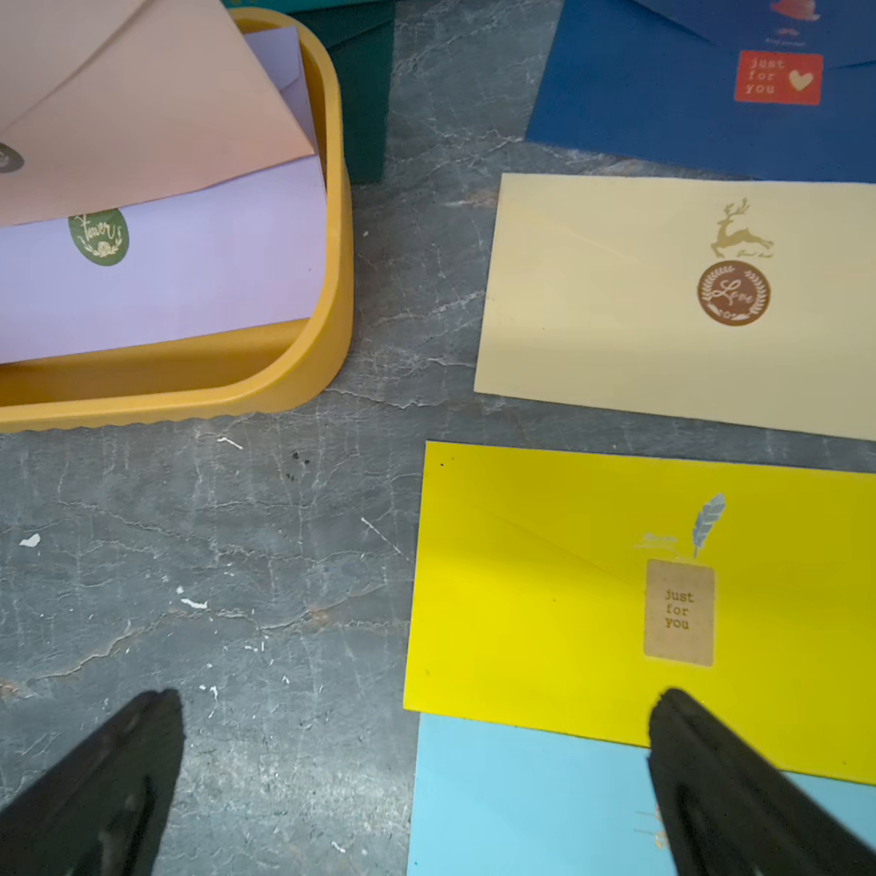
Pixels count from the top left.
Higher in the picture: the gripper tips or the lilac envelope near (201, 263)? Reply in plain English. In the picture, the lilac envelope near (201, 263) appears higher than the gripper tips.
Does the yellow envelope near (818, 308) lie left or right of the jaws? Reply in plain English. Should be right.
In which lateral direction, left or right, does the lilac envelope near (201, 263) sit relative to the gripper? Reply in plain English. Left, no doubt.
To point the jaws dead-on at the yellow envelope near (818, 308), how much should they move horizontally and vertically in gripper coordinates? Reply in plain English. The gripper should go 0.178 metres right and 0.038 metres up.
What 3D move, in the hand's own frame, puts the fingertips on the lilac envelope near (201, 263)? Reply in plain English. The TCP reaches the lilac envelope near (201, 263) after a tool-frame translation of 0.106 metres left, 0.051 metres up and 0.185 metres forward.
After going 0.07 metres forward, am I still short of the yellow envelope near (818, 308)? Yes
